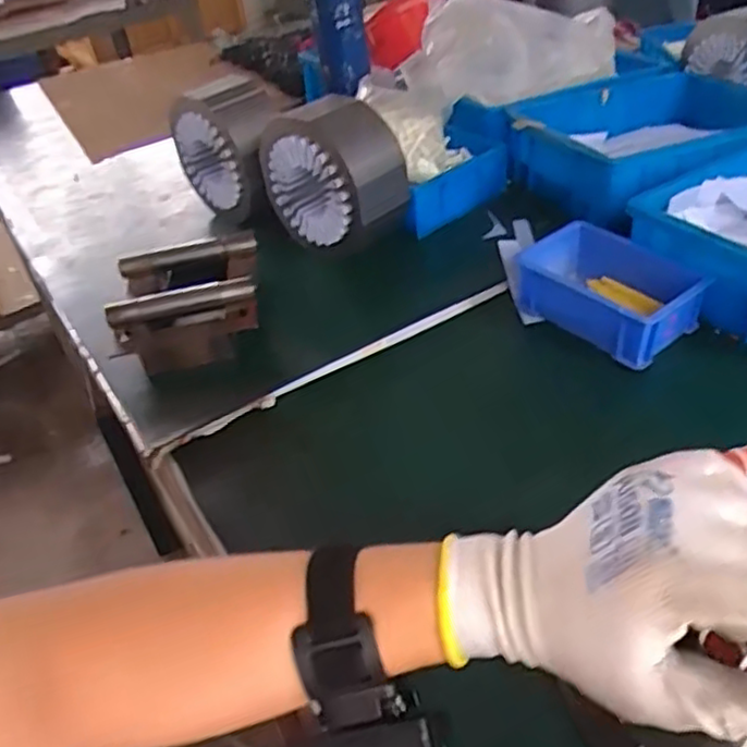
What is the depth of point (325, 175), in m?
0.710
